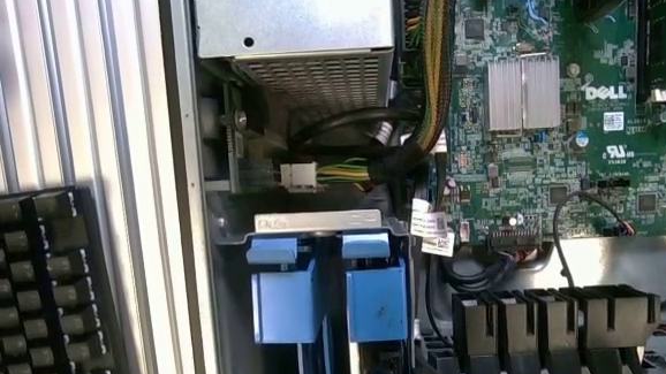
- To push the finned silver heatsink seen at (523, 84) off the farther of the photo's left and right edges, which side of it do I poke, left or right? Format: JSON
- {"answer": "right"}
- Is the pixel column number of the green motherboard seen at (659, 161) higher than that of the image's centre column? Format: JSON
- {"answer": "yes"}
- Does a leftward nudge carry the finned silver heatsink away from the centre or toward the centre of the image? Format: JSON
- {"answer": "toward the centre"}
